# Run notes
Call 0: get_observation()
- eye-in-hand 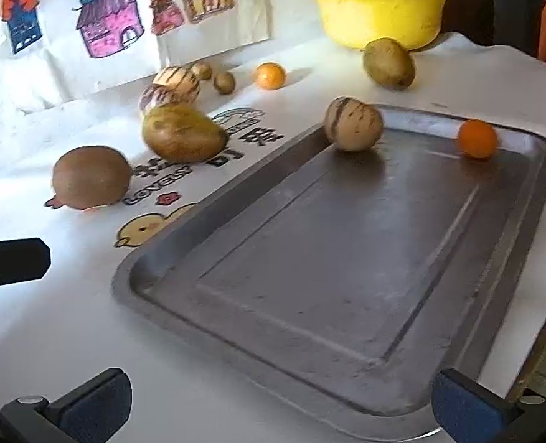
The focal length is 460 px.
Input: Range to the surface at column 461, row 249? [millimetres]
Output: 253 mm.
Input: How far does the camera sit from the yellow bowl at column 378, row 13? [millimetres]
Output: 533 mm.
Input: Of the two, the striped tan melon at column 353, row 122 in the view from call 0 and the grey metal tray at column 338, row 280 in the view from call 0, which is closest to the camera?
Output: The grey metal tray.
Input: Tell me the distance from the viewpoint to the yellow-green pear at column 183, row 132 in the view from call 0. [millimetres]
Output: 361 mm.
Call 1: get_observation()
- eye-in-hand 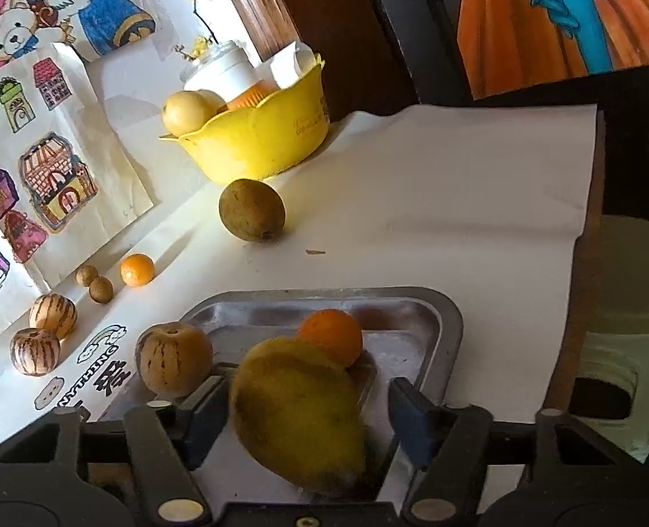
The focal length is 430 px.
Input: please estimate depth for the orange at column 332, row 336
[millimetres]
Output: 202 mm.
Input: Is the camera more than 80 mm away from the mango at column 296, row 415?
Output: Yep.
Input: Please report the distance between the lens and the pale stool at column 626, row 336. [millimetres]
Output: 444 mm.
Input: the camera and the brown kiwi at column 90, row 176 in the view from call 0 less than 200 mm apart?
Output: Nope.
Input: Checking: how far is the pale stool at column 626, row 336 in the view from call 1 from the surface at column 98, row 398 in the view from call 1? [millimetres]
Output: 576 mm.
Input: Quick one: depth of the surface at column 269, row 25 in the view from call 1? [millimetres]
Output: 501 mm.
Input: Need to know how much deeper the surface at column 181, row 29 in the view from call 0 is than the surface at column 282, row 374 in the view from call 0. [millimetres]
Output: 343 mm.
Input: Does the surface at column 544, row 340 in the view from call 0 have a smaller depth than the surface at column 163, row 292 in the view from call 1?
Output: Yep.
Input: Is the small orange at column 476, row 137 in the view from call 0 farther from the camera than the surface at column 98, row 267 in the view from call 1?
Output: Nope.
